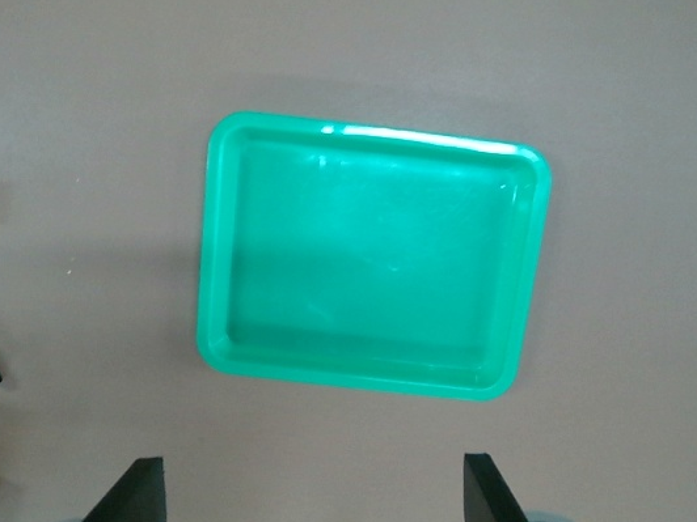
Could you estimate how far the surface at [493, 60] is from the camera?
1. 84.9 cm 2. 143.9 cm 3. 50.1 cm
3.
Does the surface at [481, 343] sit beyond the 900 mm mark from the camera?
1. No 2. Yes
1.
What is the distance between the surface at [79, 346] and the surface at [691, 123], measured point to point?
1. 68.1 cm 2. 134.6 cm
1.
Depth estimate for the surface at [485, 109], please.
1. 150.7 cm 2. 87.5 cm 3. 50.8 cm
3.
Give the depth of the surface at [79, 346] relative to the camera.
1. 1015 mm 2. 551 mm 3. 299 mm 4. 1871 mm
2.
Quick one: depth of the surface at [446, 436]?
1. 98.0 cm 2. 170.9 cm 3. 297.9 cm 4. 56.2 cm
4.
